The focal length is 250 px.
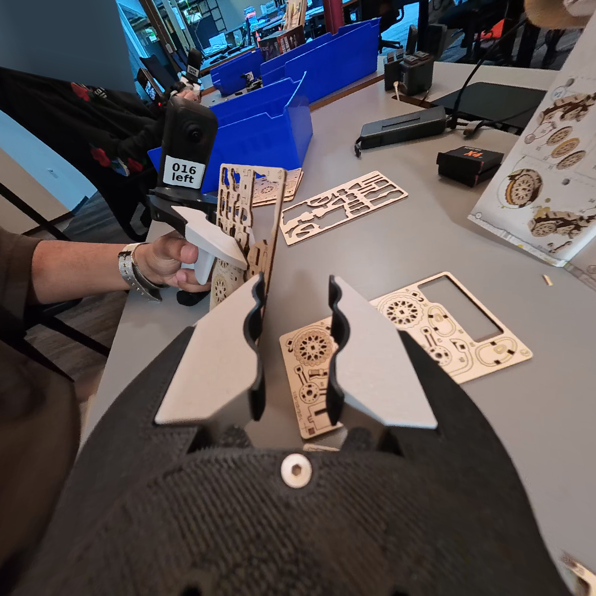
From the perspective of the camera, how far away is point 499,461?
0.181 ft

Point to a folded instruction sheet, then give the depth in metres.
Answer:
[548,180], 0.189 metres

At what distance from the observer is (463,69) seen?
0.54m

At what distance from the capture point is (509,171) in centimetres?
20.9

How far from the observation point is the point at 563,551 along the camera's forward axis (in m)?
0.12

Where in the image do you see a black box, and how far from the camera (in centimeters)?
[467,164], 28.5 centimeters

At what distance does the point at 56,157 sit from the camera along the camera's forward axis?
3.31 metres

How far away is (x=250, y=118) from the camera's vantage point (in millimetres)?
390

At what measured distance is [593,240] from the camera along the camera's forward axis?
180 millimetres

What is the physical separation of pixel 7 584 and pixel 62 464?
8.7 cm

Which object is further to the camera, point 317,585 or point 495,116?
point 495,116

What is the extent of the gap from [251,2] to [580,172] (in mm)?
7065

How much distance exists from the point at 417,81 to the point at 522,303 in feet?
1.80

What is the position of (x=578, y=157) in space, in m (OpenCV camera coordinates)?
(0.193, -0.097, 0.172)

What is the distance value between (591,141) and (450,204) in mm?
121

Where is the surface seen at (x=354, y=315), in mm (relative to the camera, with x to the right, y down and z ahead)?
(22, 7, 100)

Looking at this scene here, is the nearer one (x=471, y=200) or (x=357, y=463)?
(x=357, y=463)

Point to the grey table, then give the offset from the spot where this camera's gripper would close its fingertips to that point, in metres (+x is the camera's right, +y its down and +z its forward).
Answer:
[387,251], offset (0.095, -0.035, 0.115)

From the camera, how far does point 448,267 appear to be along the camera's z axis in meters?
0.23

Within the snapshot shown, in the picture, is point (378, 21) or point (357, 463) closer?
point (357, 463)
